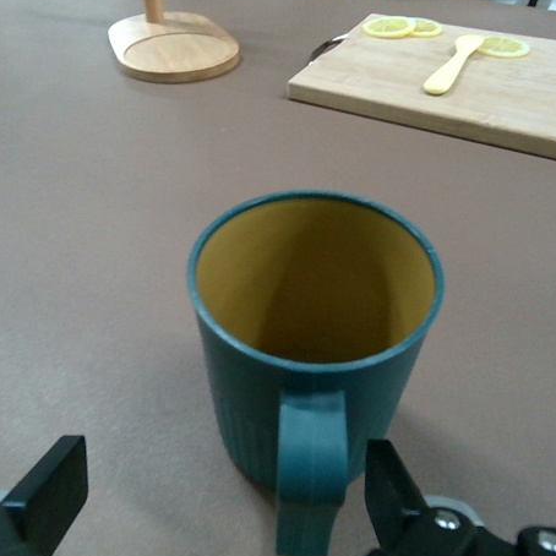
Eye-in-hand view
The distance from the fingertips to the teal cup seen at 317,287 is 3.3 inches.
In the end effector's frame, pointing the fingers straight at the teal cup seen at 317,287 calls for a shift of 1.4 inches to the right and 2.3 inches up.
